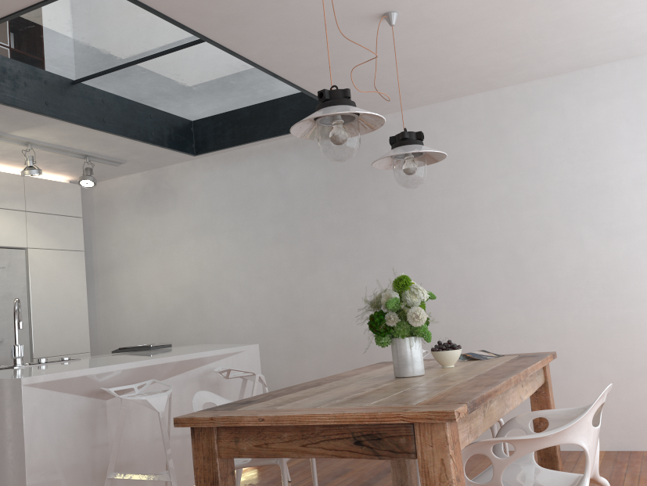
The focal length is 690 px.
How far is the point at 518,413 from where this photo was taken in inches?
188

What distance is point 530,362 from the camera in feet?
10.2

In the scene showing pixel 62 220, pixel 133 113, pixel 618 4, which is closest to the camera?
pixel 618 4

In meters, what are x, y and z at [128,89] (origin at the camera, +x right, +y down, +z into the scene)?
(-1.43, -1.12, 5.05)

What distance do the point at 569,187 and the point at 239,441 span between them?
3.27 m

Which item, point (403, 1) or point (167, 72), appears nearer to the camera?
point (403, 1)

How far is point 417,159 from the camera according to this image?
3.36 metres

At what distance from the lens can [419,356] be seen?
9.72 feet

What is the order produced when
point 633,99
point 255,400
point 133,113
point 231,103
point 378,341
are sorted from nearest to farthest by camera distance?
point 255,400
point 378,341
point 633,99
point 133,113
point 231,103

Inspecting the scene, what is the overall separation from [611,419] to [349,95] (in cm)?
306

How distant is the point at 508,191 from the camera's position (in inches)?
192

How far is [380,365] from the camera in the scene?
12.2 feet

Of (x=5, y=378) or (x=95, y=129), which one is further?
(x=95, y=129)

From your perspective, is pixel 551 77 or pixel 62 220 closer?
pixel 551 77

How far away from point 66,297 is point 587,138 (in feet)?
14.4

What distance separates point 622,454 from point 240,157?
3605mm

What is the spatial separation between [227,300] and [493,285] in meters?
2.23

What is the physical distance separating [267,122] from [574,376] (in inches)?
117

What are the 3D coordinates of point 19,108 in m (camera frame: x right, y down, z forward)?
(-1.91, -0.85, 4.31)

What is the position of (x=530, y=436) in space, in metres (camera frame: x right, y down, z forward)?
(0.64, 0.60, 2.16)

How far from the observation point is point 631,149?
4545 millimetres

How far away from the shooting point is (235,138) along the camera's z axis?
5744 mm

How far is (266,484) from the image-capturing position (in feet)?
14.5
